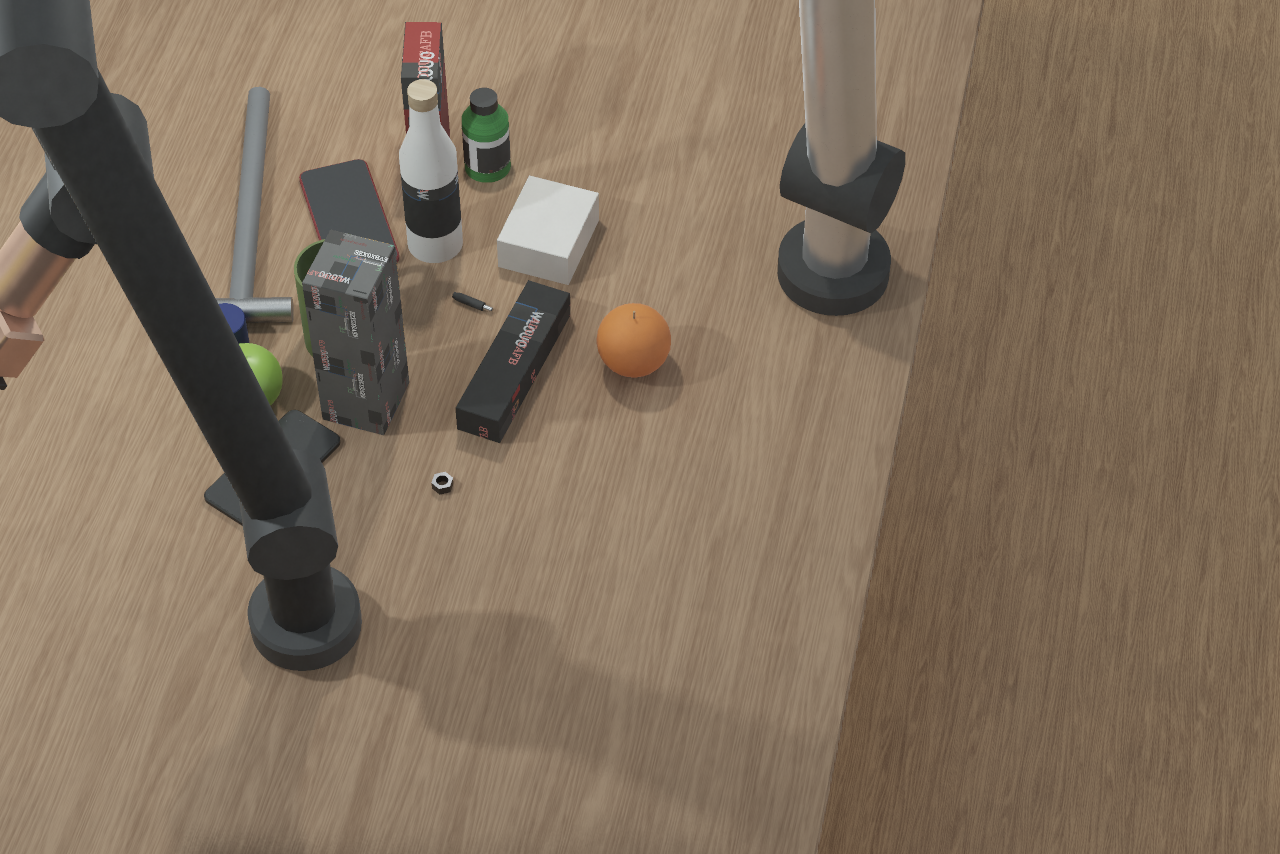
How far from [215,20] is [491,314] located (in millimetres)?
561

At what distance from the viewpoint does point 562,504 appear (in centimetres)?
256.7

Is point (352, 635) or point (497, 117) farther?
point (497, 117)

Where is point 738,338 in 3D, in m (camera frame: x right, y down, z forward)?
(0.104, -0.093, 2.701)

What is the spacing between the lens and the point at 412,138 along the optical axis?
103.85 inches

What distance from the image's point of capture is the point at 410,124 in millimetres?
2630

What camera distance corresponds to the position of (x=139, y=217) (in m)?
1.956

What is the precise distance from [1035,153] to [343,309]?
64.23 inches

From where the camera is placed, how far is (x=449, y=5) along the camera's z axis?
3.010 m

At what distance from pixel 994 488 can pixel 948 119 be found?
2.301 feet

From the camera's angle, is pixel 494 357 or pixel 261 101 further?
pixel 261 101

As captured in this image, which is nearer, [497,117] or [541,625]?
[541,625]

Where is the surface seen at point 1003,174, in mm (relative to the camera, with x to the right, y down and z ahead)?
(538, -373, 3793)

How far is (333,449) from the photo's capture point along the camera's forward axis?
2.602m

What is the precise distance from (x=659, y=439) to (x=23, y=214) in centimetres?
80.9

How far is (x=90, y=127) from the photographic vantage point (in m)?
1.872

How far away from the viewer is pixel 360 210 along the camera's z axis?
2799 mm

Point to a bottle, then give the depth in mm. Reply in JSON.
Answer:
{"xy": [429, 180], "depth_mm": 2661}
